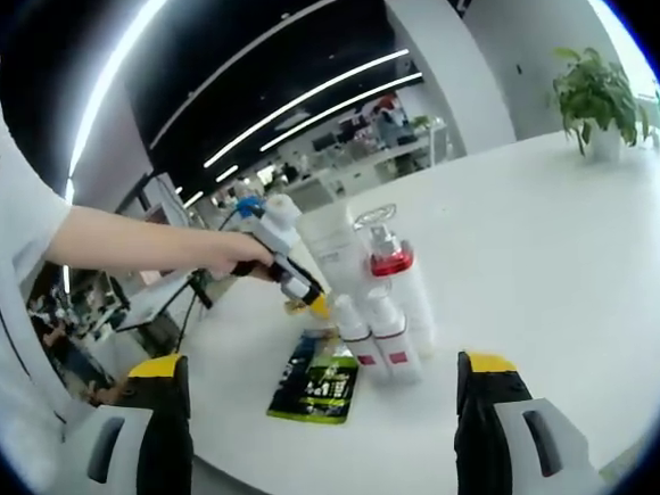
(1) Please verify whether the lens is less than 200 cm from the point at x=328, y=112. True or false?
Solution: False
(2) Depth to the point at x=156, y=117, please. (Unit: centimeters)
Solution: Approximately 237.8 cm.
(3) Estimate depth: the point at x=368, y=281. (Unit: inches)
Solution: 8.2 in or so.
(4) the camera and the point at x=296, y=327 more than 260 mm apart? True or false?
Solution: True
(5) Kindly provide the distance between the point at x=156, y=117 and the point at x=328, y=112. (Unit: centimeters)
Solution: Roughly 291.5 cm.
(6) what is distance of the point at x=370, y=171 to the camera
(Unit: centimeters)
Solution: Depth: 236.8 cm.
